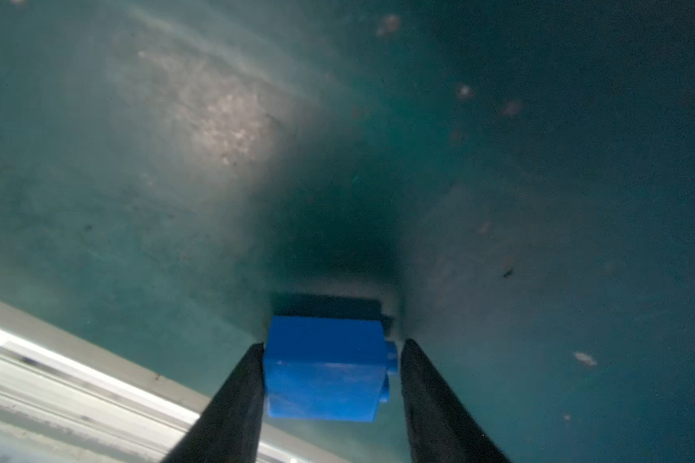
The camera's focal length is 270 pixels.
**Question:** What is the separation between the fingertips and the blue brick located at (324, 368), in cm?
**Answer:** 1.3 cm

